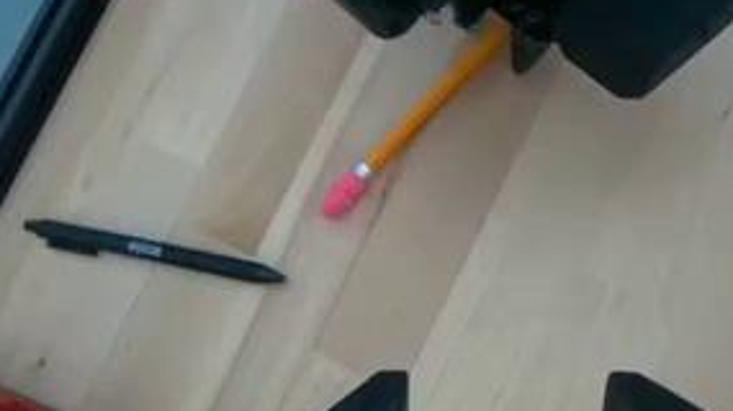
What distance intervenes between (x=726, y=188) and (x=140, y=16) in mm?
309

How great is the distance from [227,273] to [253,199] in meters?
0.039

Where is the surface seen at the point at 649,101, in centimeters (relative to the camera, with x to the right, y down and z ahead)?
(12.5, -4.6, 36.1)

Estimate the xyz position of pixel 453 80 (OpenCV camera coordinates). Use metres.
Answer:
(0.041, -0.057, 0.389)

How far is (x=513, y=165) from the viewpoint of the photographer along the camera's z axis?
0.373 meters

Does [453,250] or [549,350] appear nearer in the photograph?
[549,350]

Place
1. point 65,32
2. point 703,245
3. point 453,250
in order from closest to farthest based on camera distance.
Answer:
point 703,245 → point 453,250 → point 65,32

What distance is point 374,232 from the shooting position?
386 millimetres

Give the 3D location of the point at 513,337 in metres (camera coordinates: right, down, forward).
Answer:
(0.064, 0.057, 0.352)

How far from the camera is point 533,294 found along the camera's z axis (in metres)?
0.354

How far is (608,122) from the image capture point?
36.4 centimetres

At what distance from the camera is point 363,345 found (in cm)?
37.3

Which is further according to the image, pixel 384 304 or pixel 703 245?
pixel 384 304

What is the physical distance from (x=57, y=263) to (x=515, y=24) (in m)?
0.262

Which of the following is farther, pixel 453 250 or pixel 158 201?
pixel 158 201

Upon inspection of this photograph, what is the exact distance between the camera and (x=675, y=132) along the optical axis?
353mm

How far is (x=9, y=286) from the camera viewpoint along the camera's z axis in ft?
1.449

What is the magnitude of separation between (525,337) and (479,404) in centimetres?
3.5

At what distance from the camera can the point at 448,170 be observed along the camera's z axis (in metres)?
0.382

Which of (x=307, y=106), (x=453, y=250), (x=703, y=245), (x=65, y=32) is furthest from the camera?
(x=65, y=32)

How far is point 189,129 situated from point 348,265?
0.374 ft

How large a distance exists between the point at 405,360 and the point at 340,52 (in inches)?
6.09

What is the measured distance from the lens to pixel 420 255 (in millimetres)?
375
